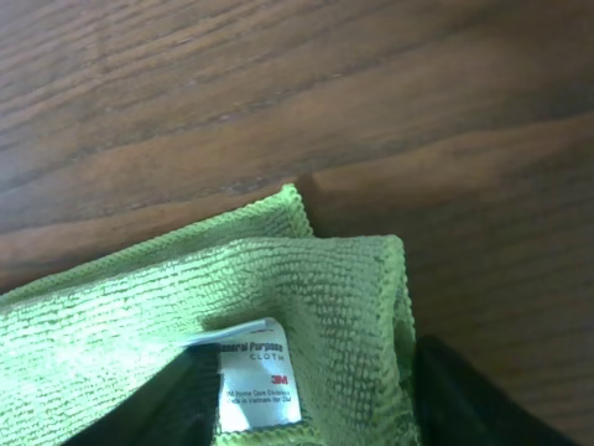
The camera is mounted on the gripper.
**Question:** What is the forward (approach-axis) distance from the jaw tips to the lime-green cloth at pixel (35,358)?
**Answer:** About 0.9 inches.

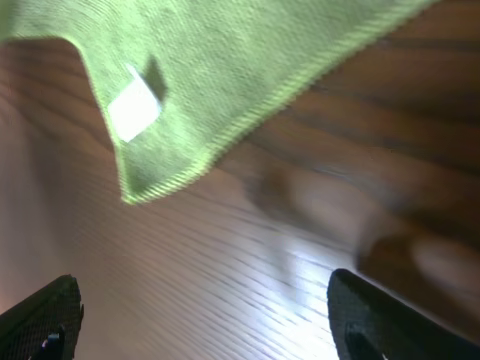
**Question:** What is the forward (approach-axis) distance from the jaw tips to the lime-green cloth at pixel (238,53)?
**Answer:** About 2.3 inches.

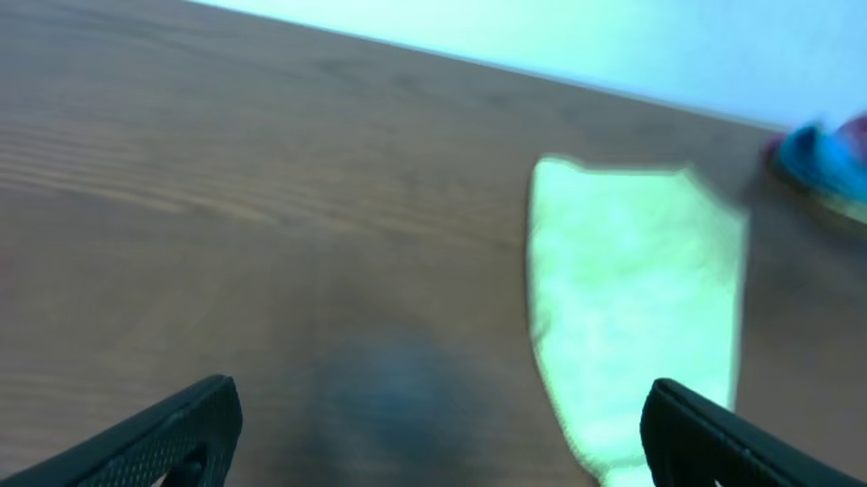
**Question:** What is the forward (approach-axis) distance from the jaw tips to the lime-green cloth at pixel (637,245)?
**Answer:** About 11.2 inches.

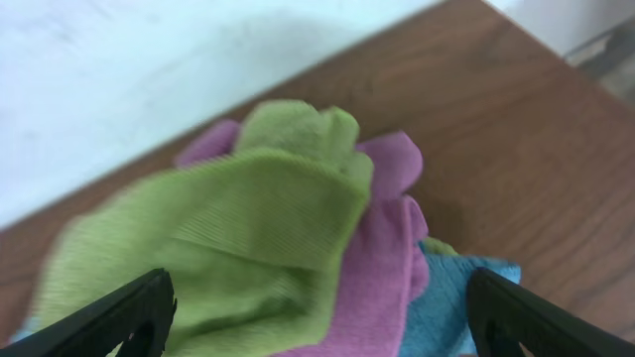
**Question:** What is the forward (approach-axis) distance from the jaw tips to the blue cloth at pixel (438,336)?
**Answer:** About 2.4 inches.

